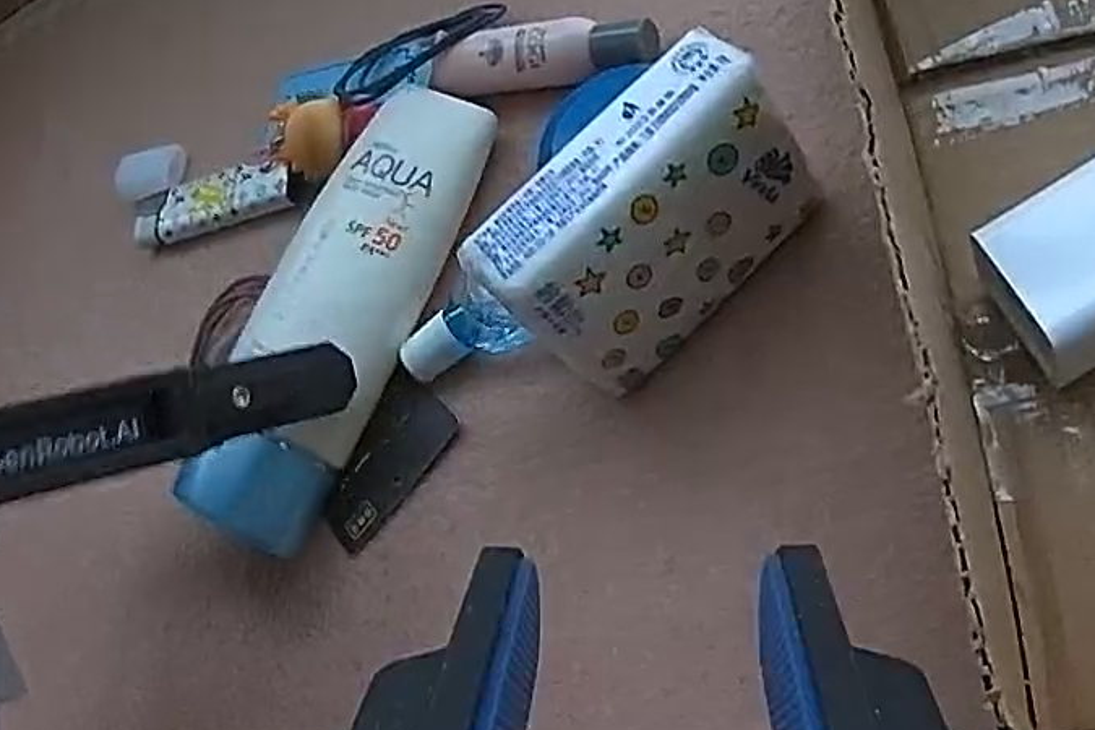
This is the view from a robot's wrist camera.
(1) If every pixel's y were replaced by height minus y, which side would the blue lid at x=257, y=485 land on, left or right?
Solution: Left
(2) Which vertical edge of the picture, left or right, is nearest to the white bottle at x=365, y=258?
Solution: Left
